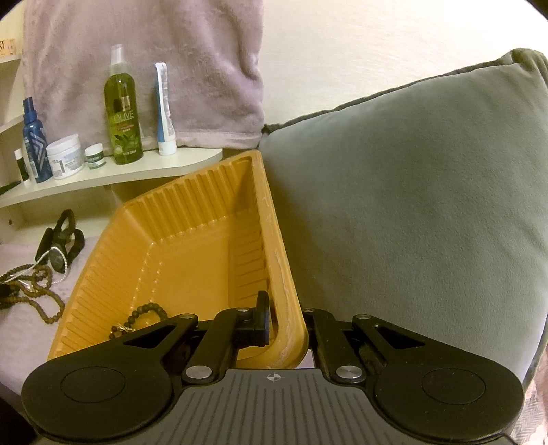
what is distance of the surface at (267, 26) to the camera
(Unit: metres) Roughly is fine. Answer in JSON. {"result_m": 0.30}
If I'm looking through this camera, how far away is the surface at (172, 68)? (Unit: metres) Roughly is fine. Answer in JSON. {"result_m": 0.28}
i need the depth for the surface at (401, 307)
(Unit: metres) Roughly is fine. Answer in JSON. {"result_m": 0.16}
